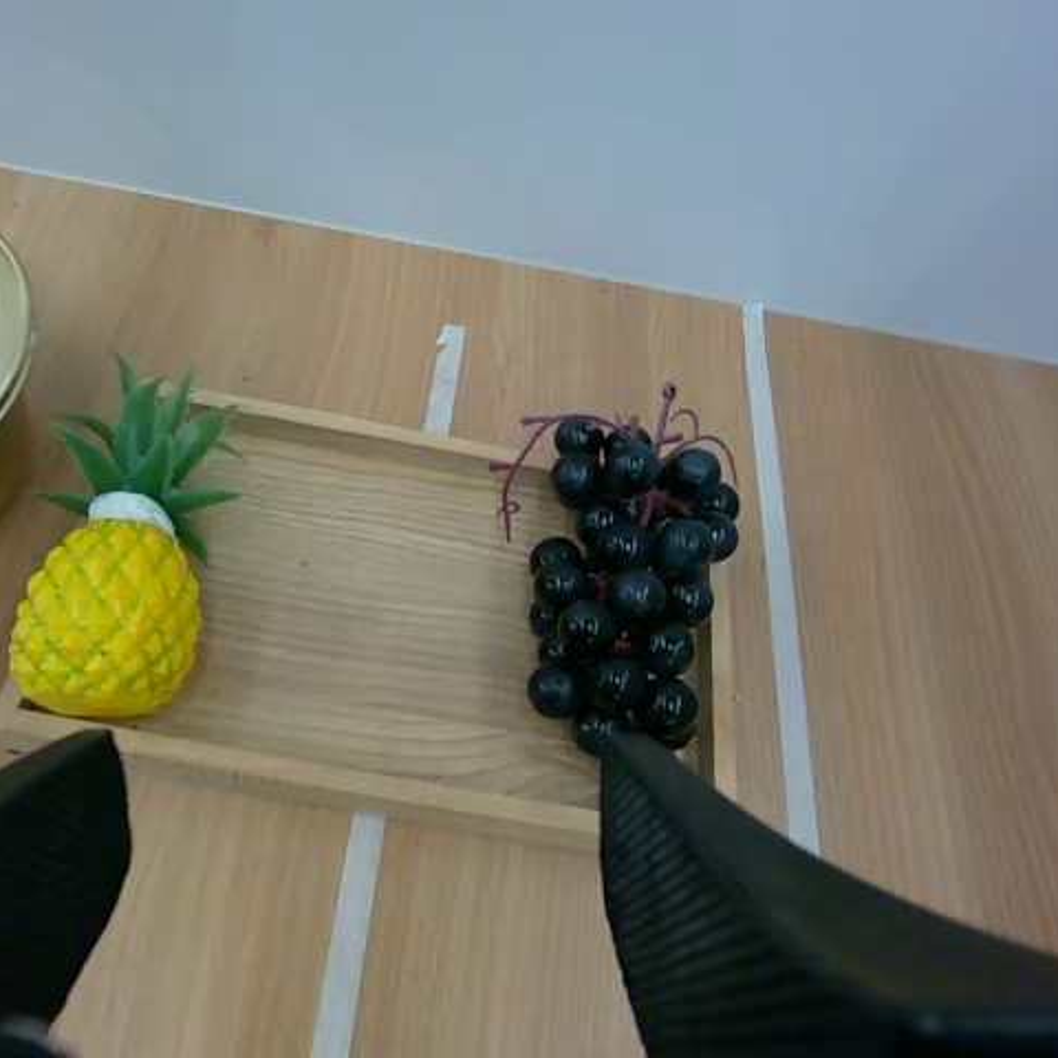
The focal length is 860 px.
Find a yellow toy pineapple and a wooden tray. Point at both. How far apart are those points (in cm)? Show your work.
Yellow toy pineapple: at (109, 616), depth ≈ 26.7 cm
Wooden tray: at (358, 682), depth ≈ 32.7 cm
Difference in the image plane ≈ 7.7 cm
Depth difference = 32.7 − 26.7 = 6.0 cm
Straight-line distance = √(difference in the image plane² + depth difference²) = √(7.7² + 6.0²) = 9.8 cm
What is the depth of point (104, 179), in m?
0.464
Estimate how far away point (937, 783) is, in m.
0.345
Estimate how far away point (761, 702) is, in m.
0.354
